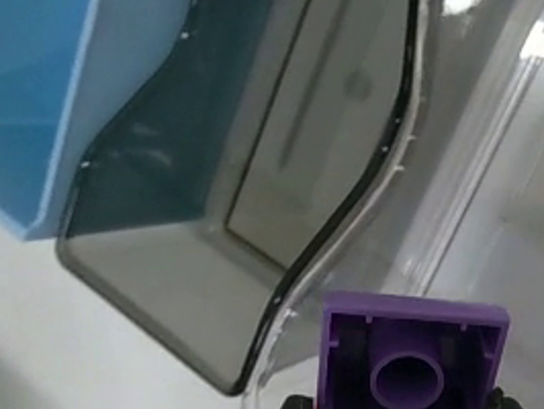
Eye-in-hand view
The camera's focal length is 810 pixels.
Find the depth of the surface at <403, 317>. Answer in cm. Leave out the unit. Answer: 13.4
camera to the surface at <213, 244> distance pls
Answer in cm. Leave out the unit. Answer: 30.4
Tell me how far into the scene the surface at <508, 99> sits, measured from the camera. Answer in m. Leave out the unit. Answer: 0.234
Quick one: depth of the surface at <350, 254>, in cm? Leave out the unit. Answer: 26.4
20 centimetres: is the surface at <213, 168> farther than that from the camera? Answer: Yes
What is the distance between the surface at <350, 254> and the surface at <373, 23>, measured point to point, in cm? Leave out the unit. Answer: 7.4
